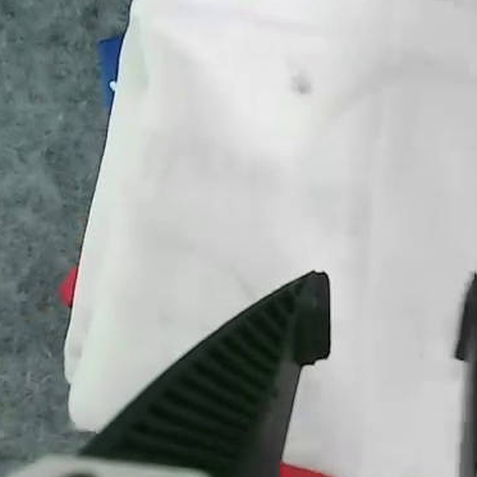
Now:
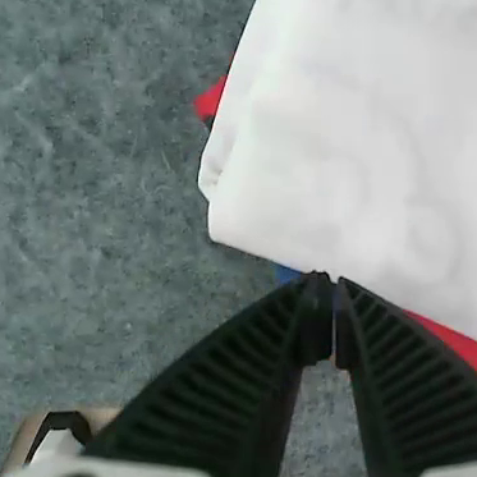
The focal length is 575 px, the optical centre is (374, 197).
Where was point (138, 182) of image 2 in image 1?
[24, 377]
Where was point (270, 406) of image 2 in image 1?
on the gripper
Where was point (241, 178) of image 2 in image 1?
[99, 354]
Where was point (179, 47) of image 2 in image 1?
[46, 240]
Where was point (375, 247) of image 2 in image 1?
hidden
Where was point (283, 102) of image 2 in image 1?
[129, 275]
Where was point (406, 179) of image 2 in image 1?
hidden
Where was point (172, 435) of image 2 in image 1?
on the gripper
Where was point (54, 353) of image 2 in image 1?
out of view
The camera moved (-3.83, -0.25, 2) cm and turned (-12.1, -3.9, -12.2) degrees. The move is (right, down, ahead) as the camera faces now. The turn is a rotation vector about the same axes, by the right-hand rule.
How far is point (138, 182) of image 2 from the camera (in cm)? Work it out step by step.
In image 1: (24, 377)
Lens distortion: small
Without the rotation = (24, 377) rotated by (12.1, 3.9, 12.2) degrees = (69, 179)
Disparity in x = 69 - 138 = -69 px
Pixels from centre = 69 - 374 = -305 px
Depth = (focal length * move right - pixels from centre * move ahead) / disparity = (575 * (-3.83) - (-305) * 2) / (-69) = (-2202.25 - (-610)) / (-69) = -1592.25 / (-69) = 23.1 cm
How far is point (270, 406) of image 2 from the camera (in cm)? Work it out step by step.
In image 1: it moves with the camera, so can't triangulate
Depth by eye ≈ 9.4 cm
